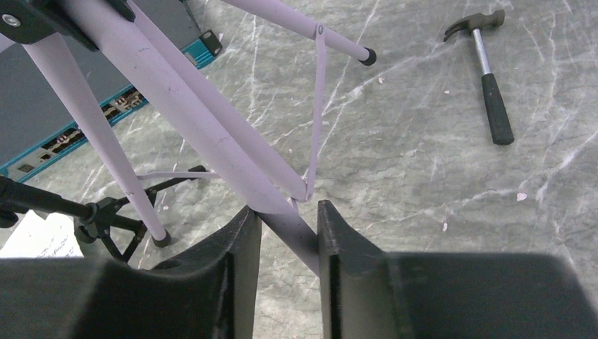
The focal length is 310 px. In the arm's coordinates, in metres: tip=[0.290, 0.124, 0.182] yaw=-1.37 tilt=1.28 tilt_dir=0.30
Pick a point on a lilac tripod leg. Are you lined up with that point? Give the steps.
Lilac tripod leg: at (212, 135)
Spot straight below the gripper: (292, 206)
Offset right in the image ≈ -0.011 m
Offset up in the image ≈ 0.011 m
Image right, in the arm's axes = (cos(yaw), sin(yaw)) = (cos(-1.37), sin(-1.37)) = (0.199, -0.980)
Image up, in the arm's axes = (-sin(yaw), cos(yaw)) = (0.980, 0.199)
Move = offset right * image right + offset up * image up = -0.011 * (0.199, -0.980) + 0.011 * (0.980, 0.199) = (0.009, 0.013) m
Target = tip + move = (0.290, 0.124) + (0.009, 0.013) = (0.299, 0.137) m
Distance to move = sqrt(0.009^2 + 0.013^2) = 0.016 m
Lined up (within 0.02 m)? 0.016 < 0.02, so yes
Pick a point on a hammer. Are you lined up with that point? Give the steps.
Hammer: at (487, 78)
Spot straight below the gripper: (292, 206)
Offset right in the image ≈ 0.156 m
Offset up in the image ≈ 0.173 m
Image right, in the arm's axes = (cos(yaw), sin(yaw)) = (cos(-1.37), sin(-1.37)) = (0.199, -0.980)
Image up, in the arm's axes = (-sin(yaw), cos(yaw)) = (0.980, 0.199)
Move = offset right * image right + offset up * image up = 0.156 * (0.199, -0.980) + 0.173 * (0.980, 0.199) = (0.201, -0.118) m
Target = tip + move = (0.290, 0.124) + (0.201, -0.118) = (0.491, 0.006) m
Distance to move = sqrt(0.201^2 + (-0.118)^2) = 0.233 m
Lined up (within 0.02 m)? 0.233 >= 0.02, so no
